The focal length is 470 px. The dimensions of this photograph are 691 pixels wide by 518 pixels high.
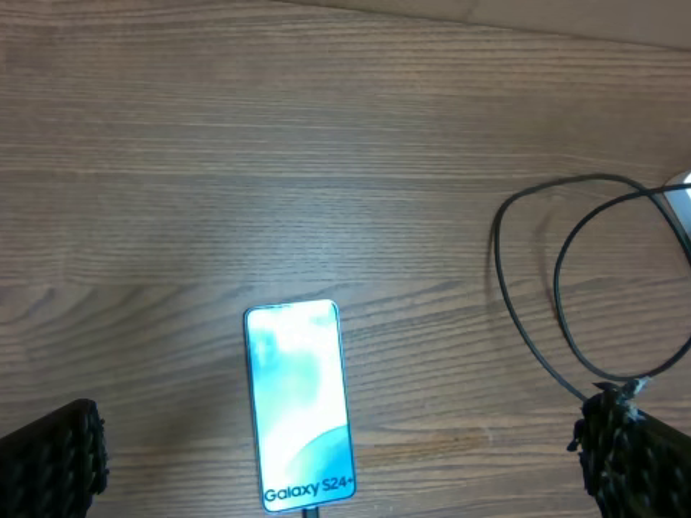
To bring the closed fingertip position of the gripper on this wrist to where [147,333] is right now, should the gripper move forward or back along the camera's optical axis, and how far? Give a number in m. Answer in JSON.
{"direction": "forward", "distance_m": 0.258}

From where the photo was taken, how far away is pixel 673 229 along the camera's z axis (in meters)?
0.496

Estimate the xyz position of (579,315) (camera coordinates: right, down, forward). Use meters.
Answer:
(0.223, 0.054, 0.454)

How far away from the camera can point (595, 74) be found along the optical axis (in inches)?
19.53

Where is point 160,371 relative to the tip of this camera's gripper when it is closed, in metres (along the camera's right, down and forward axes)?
(-0.137, 0.052, 0.257)

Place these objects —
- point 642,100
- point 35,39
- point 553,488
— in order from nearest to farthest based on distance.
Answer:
point 35,39 < point 553,488 < point 642,100

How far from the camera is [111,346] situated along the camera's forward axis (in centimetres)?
34.5

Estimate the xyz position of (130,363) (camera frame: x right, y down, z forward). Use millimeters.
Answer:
(-163, 79, 347)

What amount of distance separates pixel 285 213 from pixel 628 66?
0.408m

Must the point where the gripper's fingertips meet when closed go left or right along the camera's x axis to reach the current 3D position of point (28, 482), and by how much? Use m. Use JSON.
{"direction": "left", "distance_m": 0.043}

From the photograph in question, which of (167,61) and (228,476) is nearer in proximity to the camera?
(228,476)

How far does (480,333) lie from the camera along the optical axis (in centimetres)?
42.5

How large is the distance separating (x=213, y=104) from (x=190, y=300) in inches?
6.48

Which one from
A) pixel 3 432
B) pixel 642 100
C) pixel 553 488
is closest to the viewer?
pixel 3 432

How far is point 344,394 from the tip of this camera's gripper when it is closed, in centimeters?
29.3

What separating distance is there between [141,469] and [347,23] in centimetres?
41.4

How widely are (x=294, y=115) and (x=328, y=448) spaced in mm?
278

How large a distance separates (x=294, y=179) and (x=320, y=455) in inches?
8.91

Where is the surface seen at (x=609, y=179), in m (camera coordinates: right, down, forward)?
(0.269, -0.081, 0.483)

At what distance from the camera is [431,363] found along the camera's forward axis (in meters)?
0.409

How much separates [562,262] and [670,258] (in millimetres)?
140

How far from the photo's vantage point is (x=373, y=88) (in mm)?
428

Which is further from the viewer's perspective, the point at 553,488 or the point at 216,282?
the point at 553,488

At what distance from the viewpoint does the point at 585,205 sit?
471mm

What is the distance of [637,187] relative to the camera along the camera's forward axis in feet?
1.611

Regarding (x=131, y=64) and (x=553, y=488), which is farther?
(x=553, y=488)

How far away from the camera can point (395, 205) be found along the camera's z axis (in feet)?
1.375
